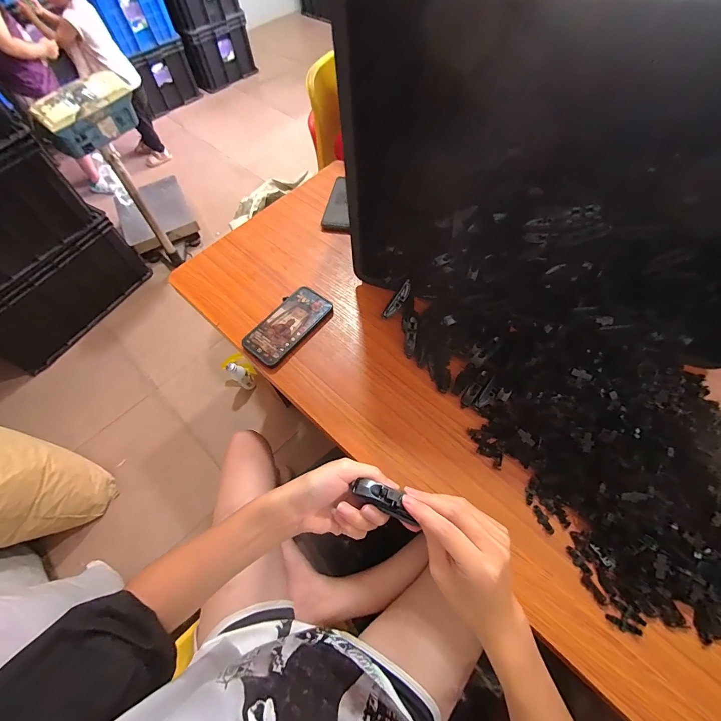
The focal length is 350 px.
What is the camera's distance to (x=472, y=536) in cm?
27.0

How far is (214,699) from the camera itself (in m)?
0.321

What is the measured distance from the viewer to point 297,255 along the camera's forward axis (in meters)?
0.717

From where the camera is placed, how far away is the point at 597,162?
0.607 meters

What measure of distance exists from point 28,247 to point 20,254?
1.45 inches

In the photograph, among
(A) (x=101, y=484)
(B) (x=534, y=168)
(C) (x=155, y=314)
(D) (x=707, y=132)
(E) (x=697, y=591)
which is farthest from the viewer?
(C) (x=155, y=314)

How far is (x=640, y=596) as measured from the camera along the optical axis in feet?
1.316

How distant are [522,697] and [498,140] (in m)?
0.787

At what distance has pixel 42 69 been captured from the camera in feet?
5.243

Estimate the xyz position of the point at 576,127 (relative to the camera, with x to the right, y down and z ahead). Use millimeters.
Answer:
(373, -402, 601)

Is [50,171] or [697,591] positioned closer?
[697,591]

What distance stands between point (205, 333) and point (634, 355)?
4.494 ft

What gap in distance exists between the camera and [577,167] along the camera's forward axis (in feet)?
2.054

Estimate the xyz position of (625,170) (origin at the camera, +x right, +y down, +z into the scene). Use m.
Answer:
(0.448, -0.321, 0.589)

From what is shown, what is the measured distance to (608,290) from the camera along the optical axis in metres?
0.577

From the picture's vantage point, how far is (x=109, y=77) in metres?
1.014

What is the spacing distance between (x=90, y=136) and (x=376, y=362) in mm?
1178

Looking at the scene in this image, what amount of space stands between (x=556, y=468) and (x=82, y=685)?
515 millimetres

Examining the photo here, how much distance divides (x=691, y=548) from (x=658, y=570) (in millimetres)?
45

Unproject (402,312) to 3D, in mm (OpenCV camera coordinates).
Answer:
(74, -85, 617)

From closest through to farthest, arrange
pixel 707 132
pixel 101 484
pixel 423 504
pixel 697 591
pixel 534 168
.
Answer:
pixel 423 504
pixel 697 591
pixel 707 132
pixel 534 168
pixel 101 484

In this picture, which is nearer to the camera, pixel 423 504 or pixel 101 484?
pixel 423 504

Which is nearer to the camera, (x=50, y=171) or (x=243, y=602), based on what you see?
(x=243, y=602)
